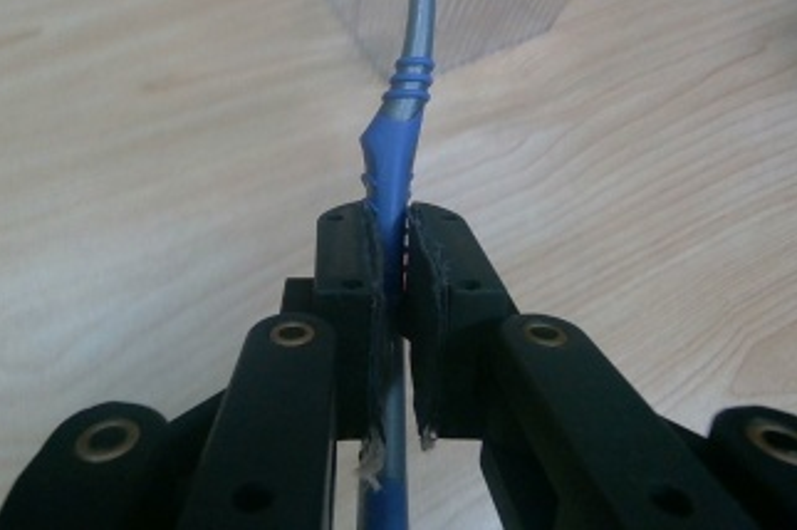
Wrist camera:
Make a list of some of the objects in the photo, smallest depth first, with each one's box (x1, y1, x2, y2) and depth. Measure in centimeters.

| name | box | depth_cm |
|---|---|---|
| black plastic part | [488, 315, 755, 528] | 6.2 |
| black plastic part | [178, 312, 337, 530] | 6.2 |
| black plastic part | [403, 203, 517, 438] | 9.3 |

